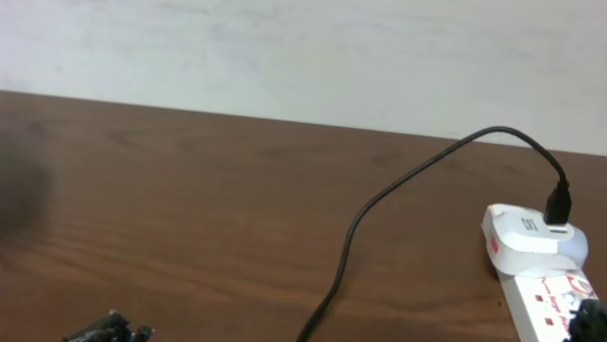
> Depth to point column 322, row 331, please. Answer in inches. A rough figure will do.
12in.
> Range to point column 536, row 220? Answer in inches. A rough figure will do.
13in.
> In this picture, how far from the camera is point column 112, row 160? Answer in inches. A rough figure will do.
20in.
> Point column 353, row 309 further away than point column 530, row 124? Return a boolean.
False
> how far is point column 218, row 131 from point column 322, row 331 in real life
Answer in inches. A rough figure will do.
14in.
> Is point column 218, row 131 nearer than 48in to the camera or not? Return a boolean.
True
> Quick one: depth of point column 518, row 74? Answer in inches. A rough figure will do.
22in.
